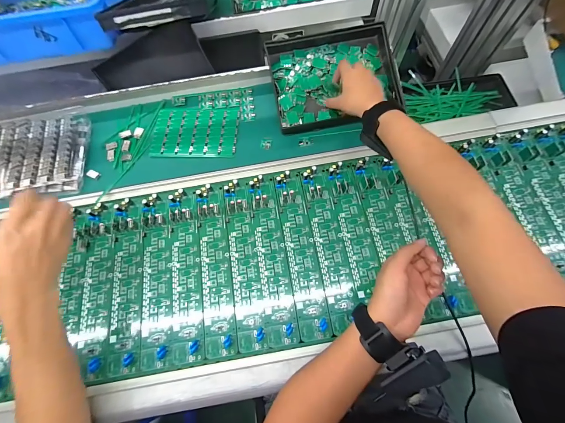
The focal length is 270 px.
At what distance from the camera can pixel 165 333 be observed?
411 millimetres

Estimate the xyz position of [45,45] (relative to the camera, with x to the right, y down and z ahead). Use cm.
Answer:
(-46.1, -32.3, 52.5)

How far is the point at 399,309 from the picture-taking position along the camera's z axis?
0.299 m

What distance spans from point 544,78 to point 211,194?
0.716 meters

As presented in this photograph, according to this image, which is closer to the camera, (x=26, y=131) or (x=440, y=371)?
(x=440, y=371)

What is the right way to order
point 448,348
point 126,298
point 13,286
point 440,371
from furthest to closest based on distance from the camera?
point 126,298 → point 448,348 → point 13,286 → point 440,371

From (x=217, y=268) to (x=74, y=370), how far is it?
21.9 centimetres

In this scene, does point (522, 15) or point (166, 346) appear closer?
point (166, 346)

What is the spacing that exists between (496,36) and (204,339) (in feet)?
2.782

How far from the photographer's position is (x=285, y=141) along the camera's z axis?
51.2cm

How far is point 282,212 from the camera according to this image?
473mm

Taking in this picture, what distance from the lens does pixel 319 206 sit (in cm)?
47.4

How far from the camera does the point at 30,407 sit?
305mm

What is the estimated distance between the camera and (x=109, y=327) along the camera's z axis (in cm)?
42.2

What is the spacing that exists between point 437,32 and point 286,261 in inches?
32.57

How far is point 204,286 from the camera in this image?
433mm

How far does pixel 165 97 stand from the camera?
57.8 centimetres

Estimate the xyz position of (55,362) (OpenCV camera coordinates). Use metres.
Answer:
(-0.283, 0.188, 0.337)

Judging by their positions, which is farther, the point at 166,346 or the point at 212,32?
the point at 212,32

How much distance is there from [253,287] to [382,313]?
0.202 m

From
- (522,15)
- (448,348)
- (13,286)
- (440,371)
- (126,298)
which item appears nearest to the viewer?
(440,371)

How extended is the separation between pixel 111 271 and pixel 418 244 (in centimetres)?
47.3

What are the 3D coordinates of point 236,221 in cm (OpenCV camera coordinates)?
(-8.1, 1.8, 47.2)
